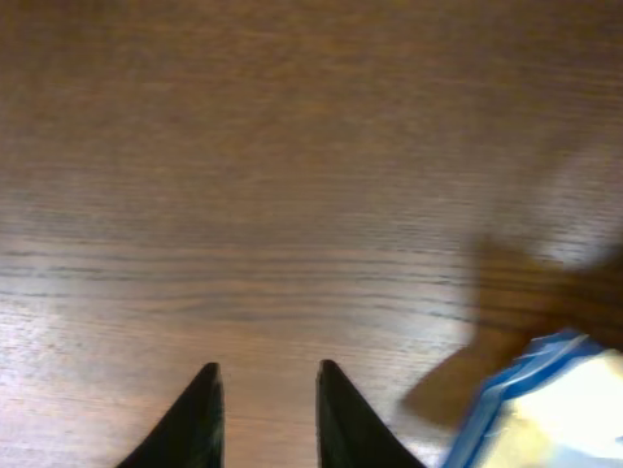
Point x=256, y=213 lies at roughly 0.17 m from the camera.
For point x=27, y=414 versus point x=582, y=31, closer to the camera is point x=582, y=31.
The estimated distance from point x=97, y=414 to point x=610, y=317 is 0.25 m.
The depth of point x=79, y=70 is 0.14 m.
